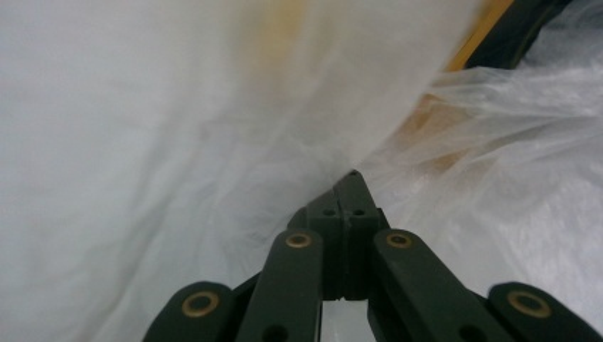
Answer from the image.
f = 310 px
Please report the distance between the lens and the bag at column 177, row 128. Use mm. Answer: About 163 mm.
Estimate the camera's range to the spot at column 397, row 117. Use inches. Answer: About 6.3 in.
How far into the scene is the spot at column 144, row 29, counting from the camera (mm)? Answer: About 172 mm.
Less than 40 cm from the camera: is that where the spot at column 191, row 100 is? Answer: Yep.
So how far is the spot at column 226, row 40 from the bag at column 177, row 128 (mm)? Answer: About 56 mm.
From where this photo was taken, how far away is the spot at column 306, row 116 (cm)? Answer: About 16.1 cm.
